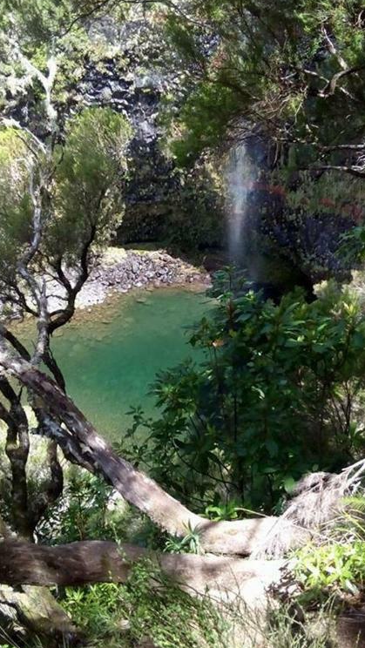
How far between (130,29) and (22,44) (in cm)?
627

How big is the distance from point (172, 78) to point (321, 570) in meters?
4.05

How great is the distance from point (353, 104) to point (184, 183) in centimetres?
1062

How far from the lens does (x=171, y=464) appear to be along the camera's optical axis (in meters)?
3.07

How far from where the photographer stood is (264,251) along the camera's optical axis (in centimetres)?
1224

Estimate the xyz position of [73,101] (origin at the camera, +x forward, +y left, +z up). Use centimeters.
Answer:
(1202, 215, 439)

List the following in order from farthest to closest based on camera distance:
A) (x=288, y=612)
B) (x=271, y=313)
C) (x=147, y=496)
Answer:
1. (x=271, y=313)
2. (x=147, y=496)
3. (x=288, y=612)

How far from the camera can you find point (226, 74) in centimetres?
278

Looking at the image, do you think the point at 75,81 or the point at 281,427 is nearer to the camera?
the point at 281,427

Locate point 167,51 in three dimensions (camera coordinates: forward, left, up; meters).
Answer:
(3.57, 0.09, 1.59)

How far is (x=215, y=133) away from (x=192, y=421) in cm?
138

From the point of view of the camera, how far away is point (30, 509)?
384 centimetres

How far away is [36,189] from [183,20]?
7.04 ft

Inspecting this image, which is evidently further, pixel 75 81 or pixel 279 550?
pixel 75 81

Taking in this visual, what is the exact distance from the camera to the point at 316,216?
34.3 ft

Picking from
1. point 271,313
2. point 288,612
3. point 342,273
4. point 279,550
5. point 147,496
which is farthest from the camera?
point 342,273

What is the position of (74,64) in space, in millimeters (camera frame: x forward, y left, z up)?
(11758, 2080, 5009)

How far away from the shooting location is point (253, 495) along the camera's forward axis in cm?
263

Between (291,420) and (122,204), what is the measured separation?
3.46 metres

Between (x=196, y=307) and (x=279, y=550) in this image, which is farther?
(x=196, y=307)

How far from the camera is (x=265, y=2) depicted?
2.62 metres

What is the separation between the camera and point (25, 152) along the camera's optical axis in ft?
16.2

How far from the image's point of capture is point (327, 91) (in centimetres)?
267
